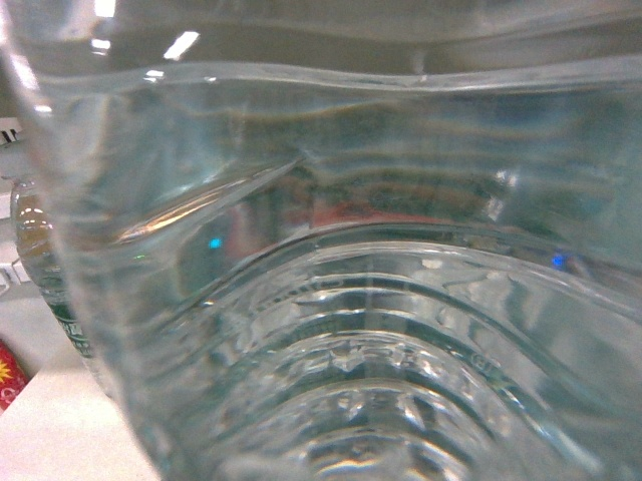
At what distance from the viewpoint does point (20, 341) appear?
2.194 feet

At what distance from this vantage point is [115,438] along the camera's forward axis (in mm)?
321
